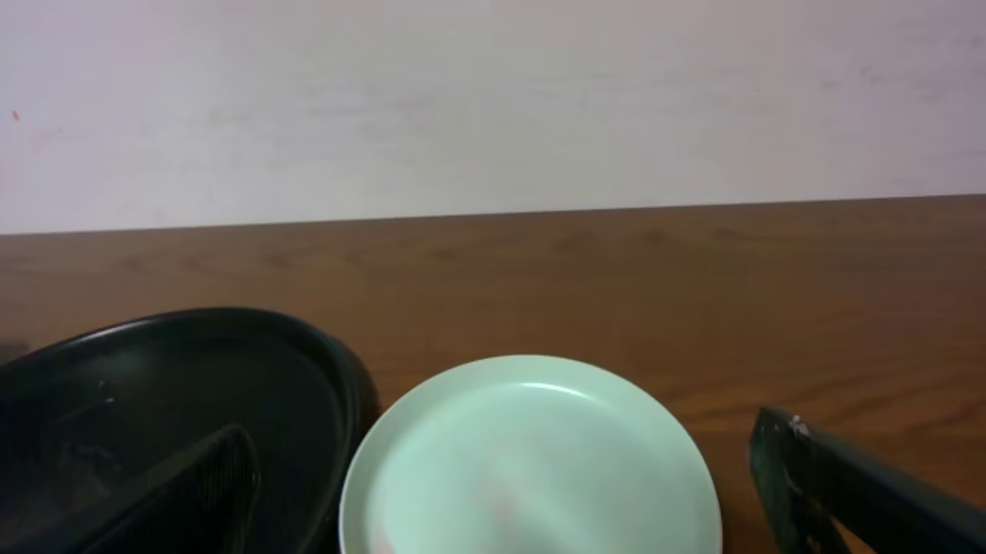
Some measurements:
lateral and vertical end effector move to the plate seen at x=529, y=459 = 2.3 cm to the right, 14.6 cm down.
gripper advance to level with the plate seen at x=529, y=459 = 14.7 cm.
